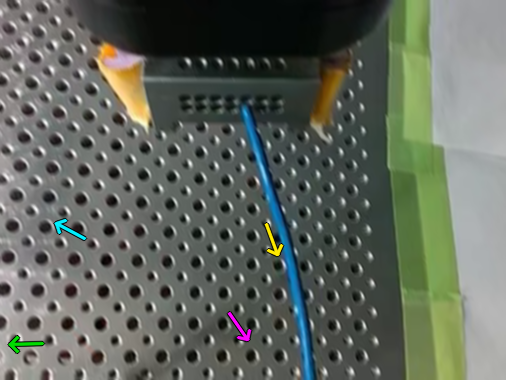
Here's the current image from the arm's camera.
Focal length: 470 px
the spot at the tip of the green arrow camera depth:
291 millimeters
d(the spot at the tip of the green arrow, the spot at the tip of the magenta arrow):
149 millimeters
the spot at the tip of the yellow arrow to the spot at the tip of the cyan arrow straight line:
154 millimeters
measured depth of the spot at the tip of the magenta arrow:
327 millimeters
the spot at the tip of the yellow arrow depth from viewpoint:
346 millimeters
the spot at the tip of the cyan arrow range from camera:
313 millimeters
